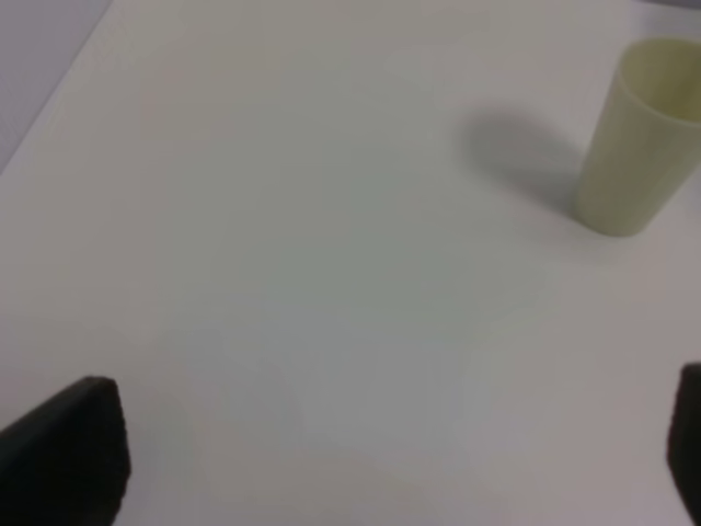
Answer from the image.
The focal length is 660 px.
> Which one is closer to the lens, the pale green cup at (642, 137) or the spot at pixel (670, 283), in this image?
The pale green cup at (642, 137), I think.
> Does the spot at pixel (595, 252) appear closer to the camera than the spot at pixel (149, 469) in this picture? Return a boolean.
false
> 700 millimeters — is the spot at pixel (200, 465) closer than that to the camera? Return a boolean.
true
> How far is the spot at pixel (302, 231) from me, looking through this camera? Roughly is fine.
451 millimeters or so.
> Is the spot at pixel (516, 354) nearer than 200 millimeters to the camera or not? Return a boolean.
false
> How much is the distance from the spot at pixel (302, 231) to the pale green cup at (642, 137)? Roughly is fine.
215 millimeters or so.
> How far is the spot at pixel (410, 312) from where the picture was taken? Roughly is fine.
The camera is 410 millimeters from the spot at pixel (410, 312).
